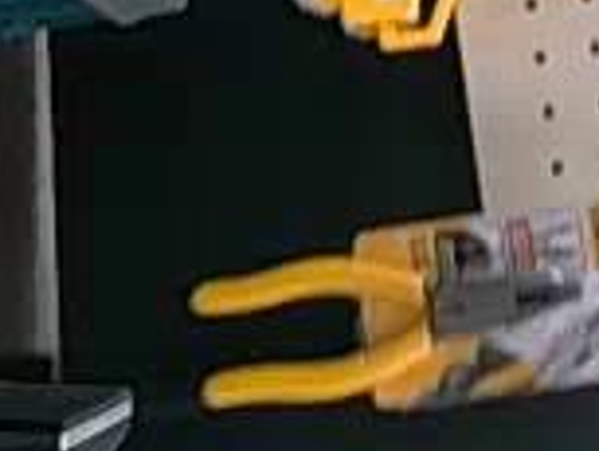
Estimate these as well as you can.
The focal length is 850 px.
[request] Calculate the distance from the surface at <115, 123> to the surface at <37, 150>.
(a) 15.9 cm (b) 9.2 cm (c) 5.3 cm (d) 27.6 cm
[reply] c
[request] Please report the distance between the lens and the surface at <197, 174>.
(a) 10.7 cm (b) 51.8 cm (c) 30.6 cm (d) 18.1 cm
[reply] b
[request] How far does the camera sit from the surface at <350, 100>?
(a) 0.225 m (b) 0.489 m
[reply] b
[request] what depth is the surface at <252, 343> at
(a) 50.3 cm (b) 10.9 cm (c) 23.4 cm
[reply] a
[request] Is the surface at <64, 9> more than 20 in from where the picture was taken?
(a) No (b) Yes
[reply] a
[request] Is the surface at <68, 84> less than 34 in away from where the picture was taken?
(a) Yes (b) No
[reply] a
